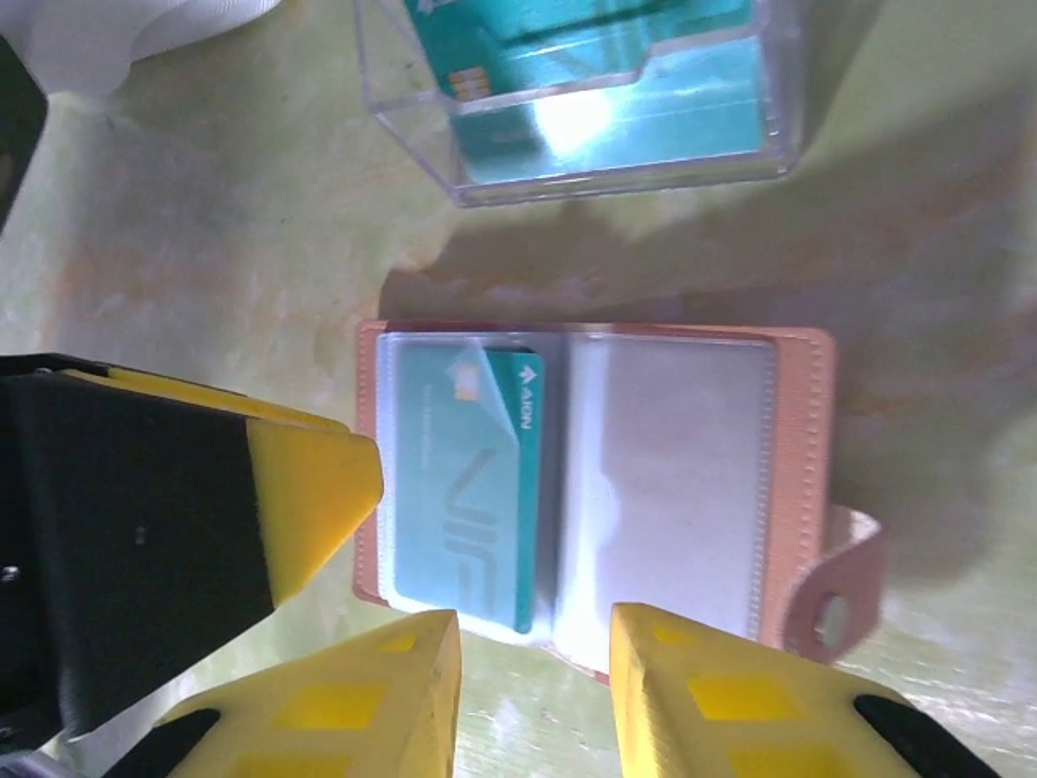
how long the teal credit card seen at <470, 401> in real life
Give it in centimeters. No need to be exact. I'd say 9 cm.
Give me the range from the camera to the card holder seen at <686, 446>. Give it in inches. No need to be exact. Roughly 6 in.
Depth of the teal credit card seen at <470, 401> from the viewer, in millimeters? Somewhere near 196 mm.
